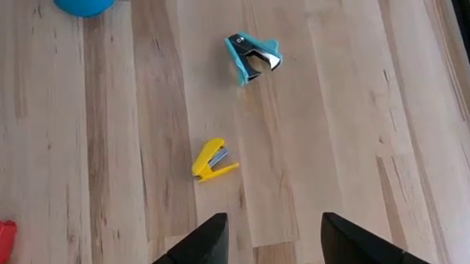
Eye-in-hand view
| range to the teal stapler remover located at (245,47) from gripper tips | 232 millimetres |
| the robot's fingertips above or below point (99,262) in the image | above |
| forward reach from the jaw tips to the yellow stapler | 160 millimetres |
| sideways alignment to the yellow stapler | 43 millimetres left |
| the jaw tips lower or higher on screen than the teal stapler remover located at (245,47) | lower |
